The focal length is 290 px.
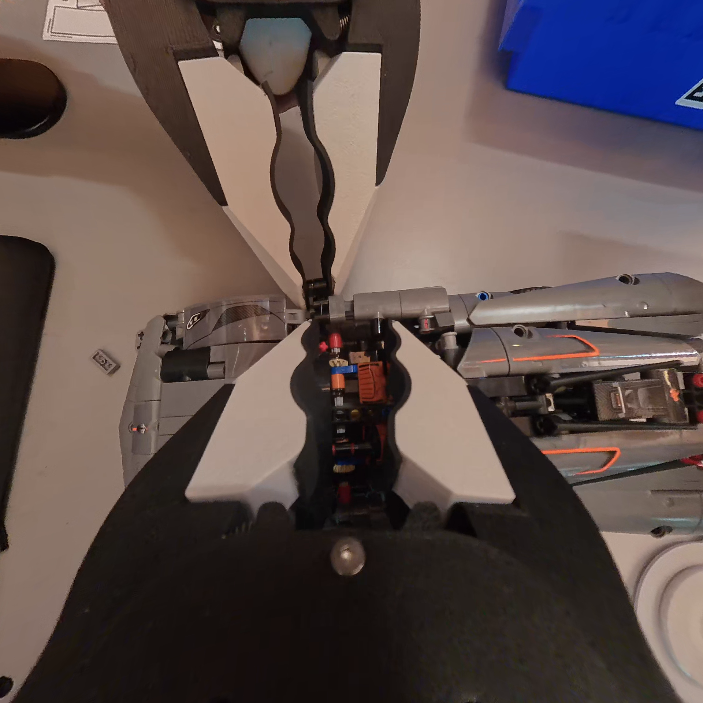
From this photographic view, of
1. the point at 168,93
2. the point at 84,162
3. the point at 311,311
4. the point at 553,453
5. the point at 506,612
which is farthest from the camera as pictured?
the point at 84,162

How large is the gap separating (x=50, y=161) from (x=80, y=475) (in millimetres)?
217

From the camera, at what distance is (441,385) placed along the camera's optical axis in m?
0.093

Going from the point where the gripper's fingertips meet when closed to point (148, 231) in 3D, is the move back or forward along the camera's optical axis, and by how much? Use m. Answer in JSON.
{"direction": "forward", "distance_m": 0.051}

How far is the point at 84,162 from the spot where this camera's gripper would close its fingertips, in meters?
0.231

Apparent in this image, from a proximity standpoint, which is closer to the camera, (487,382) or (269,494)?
(269,494)

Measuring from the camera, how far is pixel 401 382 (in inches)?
3.92

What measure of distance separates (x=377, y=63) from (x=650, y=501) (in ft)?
0.656

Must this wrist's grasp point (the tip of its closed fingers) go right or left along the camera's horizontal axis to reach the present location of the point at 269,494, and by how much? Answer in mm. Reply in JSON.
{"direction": "left", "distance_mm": 19}

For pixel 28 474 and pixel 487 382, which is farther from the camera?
pixel 28 474

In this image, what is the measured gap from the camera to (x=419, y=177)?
8.44 inches

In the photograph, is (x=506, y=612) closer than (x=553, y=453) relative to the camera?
Yes

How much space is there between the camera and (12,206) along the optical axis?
0.203 m

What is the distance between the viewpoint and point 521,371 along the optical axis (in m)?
0.124

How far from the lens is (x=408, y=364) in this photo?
10.1 cm

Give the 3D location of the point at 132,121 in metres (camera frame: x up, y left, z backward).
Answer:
(0.168, 0.160, -0.215)

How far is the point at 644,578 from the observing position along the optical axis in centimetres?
16.9

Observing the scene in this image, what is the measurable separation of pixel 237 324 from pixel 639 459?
0.604 ft

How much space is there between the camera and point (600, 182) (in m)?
0.217

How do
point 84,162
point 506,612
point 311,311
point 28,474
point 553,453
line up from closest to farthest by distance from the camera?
point 506,612
point 553,453
point 311,311
point 28,474
point 84,162

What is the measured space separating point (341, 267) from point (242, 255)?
0.312 feet

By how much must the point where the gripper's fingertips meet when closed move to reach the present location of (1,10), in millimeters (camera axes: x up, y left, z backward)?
(246, 268, -73)

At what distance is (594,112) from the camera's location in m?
0.226

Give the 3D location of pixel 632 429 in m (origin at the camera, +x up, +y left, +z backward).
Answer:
(-0.031, -0.112, -0.117)

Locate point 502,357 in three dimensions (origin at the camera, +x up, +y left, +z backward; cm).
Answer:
(-0.2, -6.4, -12.5)

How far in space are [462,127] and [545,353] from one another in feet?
0.636

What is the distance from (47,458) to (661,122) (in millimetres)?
488
